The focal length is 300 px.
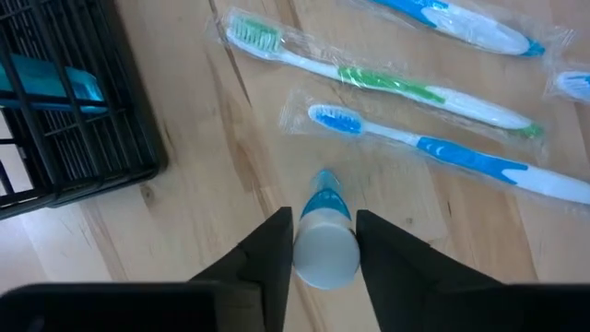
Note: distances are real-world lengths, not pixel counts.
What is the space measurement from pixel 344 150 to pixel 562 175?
0.13 metres

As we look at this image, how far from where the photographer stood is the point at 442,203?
7.26 inches

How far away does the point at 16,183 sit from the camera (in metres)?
0.20

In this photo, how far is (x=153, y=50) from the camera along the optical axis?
0.18m

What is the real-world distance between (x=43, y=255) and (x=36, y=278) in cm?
1.8

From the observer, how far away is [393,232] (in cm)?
8.4

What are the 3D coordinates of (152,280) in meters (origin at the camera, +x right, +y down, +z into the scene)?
(-0.098, 0.076, 0.200)

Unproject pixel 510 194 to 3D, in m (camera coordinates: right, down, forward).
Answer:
(0.130, 0.016, 0.181)

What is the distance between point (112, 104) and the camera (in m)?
0.17

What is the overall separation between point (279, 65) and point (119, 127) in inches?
4.05

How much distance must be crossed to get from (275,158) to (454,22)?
0.426 ft

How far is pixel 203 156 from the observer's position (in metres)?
0.19

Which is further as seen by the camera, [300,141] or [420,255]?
[300,141]

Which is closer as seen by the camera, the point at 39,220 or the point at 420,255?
the point at 420,255

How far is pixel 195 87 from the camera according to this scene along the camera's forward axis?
186 mm

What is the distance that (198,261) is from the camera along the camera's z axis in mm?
198

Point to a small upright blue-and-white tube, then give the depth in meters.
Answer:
(324, 234), 0.095 meters
